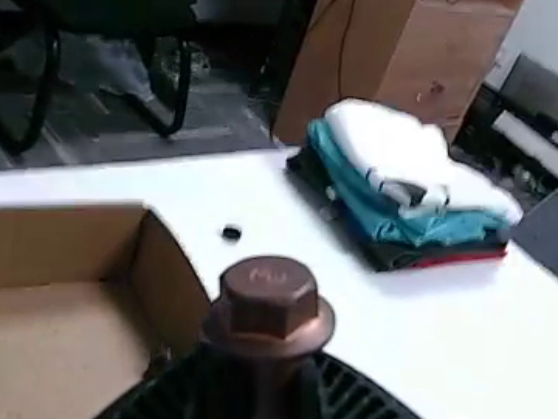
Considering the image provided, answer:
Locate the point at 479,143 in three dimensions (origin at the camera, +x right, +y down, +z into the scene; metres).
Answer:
(0.914, -0.299, 3.178)

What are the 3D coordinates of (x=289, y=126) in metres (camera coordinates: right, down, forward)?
(0.043, -0.346, 2.936)

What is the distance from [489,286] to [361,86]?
2.003m

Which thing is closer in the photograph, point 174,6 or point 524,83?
point 174,6

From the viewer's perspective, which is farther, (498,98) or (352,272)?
(498,98)

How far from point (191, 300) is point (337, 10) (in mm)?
2332

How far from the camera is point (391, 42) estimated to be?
244.7 cm

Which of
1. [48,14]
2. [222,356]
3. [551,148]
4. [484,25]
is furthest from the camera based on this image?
[551,148]

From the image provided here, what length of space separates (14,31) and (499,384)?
8.876ft

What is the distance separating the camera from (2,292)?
461mm

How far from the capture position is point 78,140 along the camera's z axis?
2516mm

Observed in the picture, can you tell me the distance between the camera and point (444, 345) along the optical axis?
1.852 ft

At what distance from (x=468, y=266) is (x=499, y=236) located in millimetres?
45

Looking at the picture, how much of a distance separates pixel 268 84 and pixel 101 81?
2.750ft

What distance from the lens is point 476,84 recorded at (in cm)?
282.5

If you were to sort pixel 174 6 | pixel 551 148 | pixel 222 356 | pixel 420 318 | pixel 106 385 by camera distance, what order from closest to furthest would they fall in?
pixel 222 356, pixel 106 385, pixel 420 318, pixel 174 6, pixel 551 148

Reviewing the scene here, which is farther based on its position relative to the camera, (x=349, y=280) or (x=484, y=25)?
(x=484, y=25)

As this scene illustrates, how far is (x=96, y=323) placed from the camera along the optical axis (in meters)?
0.463

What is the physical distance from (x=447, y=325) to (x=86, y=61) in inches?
107.98

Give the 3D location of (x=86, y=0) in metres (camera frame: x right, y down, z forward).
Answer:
(-0.555, -0.599, 2.070)

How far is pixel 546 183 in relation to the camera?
9.771 feet

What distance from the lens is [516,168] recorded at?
10.048 feet

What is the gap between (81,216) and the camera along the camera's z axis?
18.04 inches
